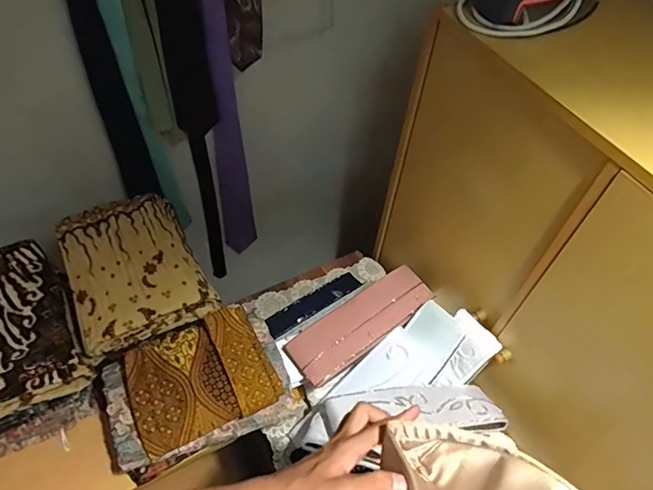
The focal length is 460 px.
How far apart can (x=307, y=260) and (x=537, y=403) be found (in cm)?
73.1

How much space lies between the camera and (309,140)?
1124 mm

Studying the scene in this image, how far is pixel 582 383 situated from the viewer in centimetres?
75.6

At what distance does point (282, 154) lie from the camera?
1120mm

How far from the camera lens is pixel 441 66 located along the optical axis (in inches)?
28.68

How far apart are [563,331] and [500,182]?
10.61 inches

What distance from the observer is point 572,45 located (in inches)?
25.87

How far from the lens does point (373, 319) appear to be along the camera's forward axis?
847 millimetres

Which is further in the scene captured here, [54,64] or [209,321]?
[54,64]

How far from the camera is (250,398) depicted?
67.7 centimetres

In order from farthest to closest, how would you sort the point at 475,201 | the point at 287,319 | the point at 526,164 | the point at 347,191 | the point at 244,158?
the point at 347,191, the point at 244,158, the point at 287,319, the point at 475,201, the point at 526,164

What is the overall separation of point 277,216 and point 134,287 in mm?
567

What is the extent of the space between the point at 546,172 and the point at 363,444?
526mm

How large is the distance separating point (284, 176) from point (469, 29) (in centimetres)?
61.9

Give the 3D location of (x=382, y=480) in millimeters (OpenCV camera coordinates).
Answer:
(47, 200, 396)

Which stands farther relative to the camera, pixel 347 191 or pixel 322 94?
pixel 347 191

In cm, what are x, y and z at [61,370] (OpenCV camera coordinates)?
(-36.4, 17.2, 64.6)

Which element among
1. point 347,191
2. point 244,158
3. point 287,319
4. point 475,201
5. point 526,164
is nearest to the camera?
point 526,164

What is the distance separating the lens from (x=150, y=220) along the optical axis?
2.672ft

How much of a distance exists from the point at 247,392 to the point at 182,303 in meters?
0.167

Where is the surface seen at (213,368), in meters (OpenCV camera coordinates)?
(-0.167, 0.184, 0.693)

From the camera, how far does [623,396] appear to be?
0.717 meters

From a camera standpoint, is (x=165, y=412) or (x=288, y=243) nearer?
(x=165, y=412)
